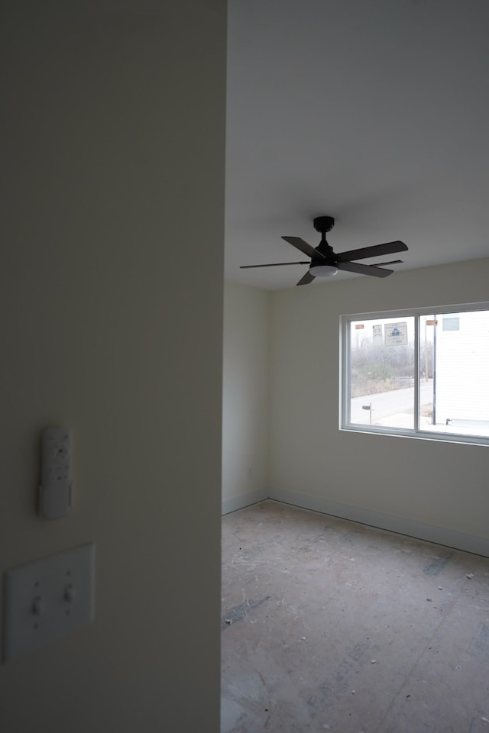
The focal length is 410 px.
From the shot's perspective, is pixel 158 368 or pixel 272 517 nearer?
pixel 158 368

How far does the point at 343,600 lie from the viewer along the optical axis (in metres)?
2.90

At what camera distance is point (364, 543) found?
150 inches

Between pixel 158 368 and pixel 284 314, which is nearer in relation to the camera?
pixel 158 368

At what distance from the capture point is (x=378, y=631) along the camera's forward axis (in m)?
2.57

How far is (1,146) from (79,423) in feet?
1.43

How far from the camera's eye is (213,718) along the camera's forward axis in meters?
0.94

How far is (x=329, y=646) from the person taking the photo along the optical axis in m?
2.43

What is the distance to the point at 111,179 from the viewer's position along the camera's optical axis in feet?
2.43

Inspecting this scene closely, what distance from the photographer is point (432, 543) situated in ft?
12.5

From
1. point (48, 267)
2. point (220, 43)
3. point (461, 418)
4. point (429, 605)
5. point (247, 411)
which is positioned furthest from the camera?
point (247, 411)

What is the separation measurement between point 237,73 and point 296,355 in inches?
144

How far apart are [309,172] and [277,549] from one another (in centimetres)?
309

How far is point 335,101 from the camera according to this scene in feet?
5.21

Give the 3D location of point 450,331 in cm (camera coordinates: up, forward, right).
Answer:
(33, 393, 198)

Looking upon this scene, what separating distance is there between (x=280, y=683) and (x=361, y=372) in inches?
121

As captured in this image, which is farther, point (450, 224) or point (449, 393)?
point (449, 393)

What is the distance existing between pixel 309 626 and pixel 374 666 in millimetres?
460

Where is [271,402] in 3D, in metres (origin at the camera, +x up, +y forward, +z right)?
(-0.45, 5.20, 0.35)

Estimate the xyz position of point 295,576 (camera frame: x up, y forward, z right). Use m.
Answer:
(-1.66, 3.21, 0.40)

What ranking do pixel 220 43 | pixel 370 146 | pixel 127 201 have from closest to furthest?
pixel 127 201 → pixel 220 43 → pixel 370 146

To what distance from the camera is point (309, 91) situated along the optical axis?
1.54 meters

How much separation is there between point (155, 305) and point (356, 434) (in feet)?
12.9
